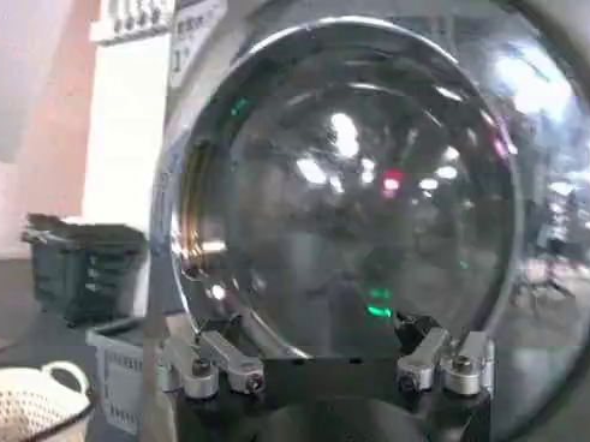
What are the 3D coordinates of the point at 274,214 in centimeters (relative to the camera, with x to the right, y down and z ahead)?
(-2.9, -0.9, 56.8)

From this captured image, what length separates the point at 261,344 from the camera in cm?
56.4

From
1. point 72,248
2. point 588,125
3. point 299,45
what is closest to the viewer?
point 588,125

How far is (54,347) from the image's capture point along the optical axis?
54.96 inches

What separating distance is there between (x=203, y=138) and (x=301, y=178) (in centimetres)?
15.7

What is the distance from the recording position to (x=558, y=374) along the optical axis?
37.2 cm

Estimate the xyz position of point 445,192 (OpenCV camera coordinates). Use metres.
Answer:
(0.166, -0.031, 0.439)

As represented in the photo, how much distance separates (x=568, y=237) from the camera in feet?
1.194

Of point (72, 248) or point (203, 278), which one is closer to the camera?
point (203, 278)

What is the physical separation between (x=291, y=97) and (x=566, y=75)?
311 mm

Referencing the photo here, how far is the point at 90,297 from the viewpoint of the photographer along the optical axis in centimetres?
164.1

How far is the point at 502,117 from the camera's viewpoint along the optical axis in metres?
0.378

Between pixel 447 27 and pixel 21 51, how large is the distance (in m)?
1.603

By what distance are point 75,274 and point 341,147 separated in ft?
4.737

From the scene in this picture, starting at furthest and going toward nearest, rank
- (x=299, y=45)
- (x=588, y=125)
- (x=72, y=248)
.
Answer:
(x=72, y=248), (x=299, y=45), (x=588, y=125)

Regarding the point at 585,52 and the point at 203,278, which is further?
the point at 203,278

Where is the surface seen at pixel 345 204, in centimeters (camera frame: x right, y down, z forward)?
(6.4, -2.0, 50.7)

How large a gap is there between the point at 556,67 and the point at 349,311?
1.123ft

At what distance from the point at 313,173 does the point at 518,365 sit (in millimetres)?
320

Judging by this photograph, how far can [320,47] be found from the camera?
0.486 meters

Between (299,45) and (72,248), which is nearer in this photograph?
(299,45)

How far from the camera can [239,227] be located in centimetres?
59.7

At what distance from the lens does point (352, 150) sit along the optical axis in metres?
0.498
